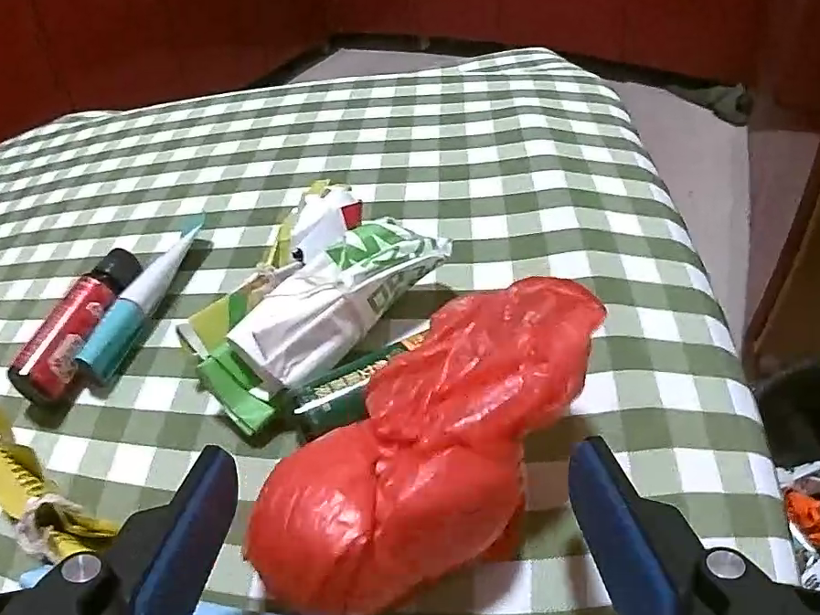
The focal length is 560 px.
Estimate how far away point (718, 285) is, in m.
0.948
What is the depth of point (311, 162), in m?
0.276
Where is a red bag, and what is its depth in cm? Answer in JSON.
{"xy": [394, 511], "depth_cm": 10.1}
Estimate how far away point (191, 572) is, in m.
0.085
